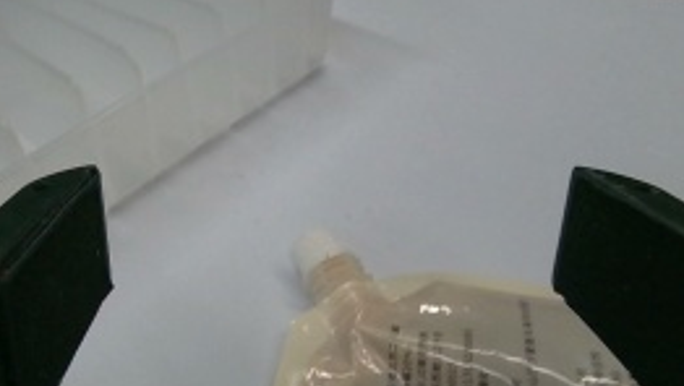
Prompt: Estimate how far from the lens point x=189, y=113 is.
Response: approx. 23.7 centimetres

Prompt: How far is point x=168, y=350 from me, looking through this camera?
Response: approx. 18.7 centimetres

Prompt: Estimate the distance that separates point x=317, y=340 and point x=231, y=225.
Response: approx. 6.6 centimetres

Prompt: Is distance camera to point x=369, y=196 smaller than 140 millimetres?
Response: no

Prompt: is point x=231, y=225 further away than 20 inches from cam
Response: no

